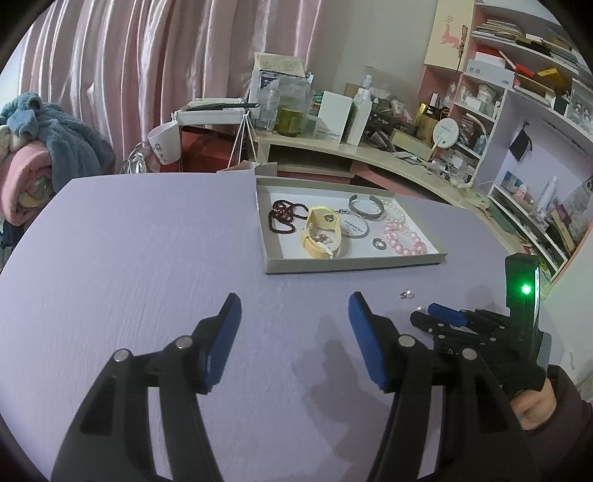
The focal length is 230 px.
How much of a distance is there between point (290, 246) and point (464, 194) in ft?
2.902

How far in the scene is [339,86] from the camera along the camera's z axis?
3.063 feet

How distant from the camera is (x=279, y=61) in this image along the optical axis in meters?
0.659

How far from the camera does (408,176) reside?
0.737 m

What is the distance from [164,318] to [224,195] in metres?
0.233

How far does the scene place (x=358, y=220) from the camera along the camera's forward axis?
0.383m

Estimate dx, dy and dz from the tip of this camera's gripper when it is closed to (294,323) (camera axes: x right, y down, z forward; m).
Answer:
(-0.002, 0.046, 0.087)

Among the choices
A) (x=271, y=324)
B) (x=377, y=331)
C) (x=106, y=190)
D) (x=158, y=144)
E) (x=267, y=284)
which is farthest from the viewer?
(x=158, y=144)

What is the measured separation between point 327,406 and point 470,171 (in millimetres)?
1129

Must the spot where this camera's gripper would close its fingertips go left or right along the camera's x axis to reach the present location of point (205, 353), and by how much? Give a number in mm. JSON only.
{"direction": "left", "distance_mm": 32}

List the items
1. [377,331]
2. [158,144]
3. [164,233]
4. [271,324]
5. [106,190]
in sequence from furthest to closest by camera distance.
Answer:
[158,144] > [106,190] > [164,233] > [271,324] > [377,331]

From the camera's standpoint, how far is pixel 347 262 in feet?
0.883

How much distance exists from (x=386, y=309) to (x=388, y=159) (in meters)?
0.752

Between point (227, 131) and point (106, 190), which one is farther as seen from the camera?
point (227, 131)

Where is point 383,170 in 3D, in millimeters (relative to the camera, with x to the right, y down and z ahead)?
(343, -282, 816)

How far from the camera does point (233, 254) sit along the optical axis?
0.271 meters

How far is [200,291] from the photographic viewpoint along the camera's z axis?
0.221 meters

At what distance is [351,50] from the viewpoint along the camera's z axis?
79.8 cm

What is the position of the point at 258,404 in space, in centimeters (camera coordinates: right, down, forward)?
(-3.1, 13.3, 15.1)

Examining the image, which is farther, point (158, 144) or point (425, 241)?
point (158, 144)

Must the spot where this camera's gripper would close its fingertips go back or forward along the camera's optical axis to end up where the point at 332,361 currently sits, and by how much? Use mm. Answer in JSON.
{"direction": "forward", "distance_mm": 62}

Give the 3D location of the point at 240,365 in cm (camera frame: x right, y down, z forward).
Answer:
(-4.8, 10.7, 17.4)

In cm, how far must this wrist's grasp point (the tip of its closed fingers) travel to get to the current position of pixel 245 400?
10.6

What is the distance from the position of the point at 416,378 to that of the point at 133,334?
0.744 ft

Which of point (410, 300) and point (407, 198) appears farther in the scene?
point (407, 198)

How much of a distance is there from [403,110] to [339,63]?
1.367ft

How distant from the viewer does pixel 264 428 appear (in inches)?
5.30
